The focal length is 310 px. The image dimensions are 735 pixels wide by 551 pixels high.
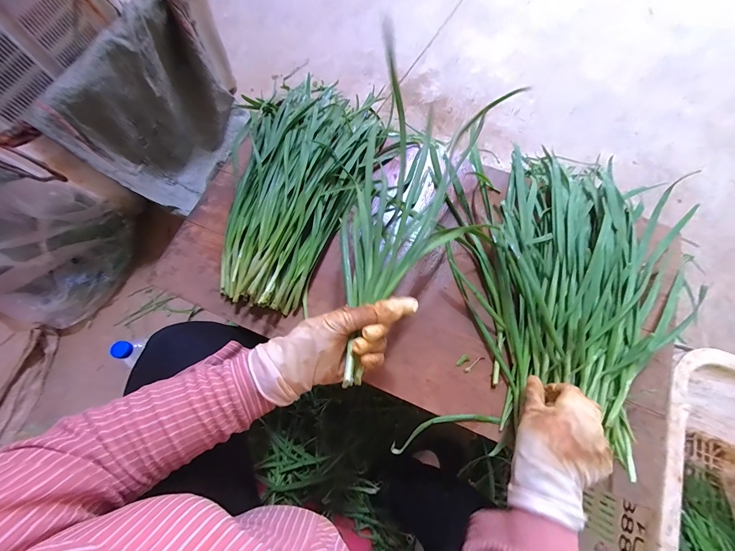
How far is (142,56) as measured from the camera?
2.242 ft

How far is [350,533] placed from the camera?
590mm

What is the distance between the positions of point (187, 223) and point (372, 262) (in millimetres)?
356

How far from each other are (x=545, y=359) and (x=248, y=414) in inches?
14.46

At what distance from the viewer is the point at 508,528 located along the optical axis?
288mm

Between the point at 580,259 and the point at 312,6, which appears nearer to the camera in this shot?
the point at 580,259

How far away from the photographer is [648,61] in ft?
3.664

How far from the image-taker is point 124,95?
0.668m

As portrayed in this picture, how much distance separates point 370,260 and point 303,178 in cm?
20.1

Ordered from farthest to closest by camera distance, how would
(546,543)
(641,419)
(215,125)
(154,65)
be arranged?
1. (215,125)
2. (154,65)
3. (641,419)
4. (546,543)

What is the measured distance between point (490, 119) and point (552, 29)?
1.783 ft

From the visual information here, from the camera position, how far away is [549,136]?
103.8 cm

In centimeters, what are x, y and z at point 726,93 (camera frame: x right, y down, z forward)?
(123.4, -62.6, 106.4)

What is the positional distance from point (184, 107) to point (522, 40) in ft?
3.986

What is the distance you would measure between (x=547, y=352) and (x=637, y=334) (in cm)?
12.0

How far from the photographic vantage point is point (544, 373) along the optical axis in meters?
0.404

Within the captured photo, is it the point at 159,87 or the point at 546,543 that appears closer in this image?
the point at 546,543

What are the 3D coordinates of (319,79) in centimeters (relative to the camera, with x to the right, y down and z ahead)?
(-17.7, -71.6, 112.9)

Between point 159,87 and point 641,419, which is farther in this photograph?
point 159,87

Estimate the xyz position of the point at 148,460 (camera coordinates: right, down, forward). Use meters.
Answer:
(-0.187, 0.158, 0.265)

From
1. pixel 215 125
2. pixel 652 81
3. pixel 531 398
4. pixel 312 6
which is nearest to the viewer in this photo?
pixel 531 398

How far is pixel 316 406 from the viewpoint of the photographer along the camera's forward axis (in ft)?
2.245

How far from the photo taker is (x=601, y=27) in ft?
3.872
